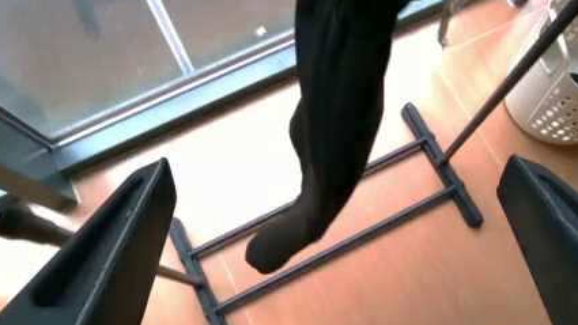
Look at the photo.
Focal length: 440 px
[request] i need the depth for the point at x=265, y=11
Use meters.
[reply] 1.315 m
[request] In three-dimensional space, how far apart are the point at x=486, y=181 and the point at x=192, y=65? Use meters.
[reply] 0.960 m
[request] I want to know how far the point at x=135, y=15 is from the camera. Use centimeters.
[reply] 111.5 cm
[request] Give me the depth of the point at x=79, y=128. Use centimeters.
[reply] 137.1 cm
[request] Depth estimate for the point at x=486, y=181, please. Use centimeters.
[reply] 131.6 cm
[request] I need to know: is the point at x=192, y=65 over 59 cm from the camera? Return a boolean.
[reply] true
